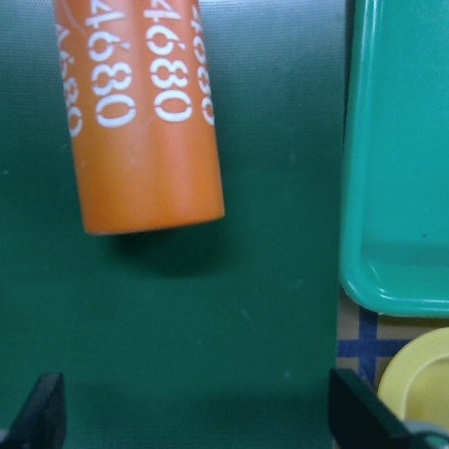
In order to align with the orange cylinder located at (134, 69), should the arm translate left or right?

Left

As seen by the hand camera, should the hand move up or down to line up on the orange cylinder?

Up

